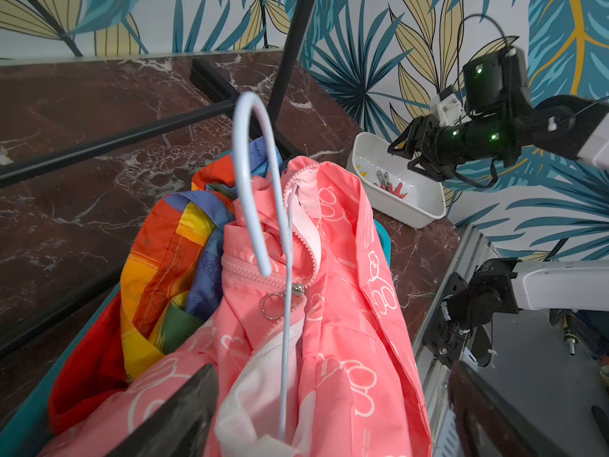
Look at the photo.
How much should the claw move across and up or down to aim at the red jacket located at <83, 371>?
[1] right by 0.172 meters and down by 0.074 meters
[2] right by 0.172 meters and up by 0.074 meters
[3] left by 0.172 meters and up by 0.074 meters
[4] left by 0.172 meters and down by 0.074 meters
[4] left by 0.172 meters and down by 0.074 meters
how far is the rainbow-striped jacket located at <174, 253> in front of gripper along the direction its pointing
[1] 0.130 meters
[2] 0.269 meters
[1] 0.130 meters
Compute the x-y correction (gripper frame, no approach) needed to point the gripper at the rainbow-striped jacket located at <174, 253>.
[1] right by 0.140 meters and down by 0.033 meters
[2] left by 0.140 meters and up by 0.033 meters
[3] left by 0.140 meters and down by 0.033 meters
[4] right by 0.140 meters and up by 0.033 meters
[3] left by 0.140 meters and down by 0.033 meters
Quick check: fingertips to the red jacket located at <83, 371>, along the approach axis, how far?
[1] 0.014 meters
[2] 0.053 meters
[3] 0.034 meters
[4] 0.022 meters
[2] 0.053 meters
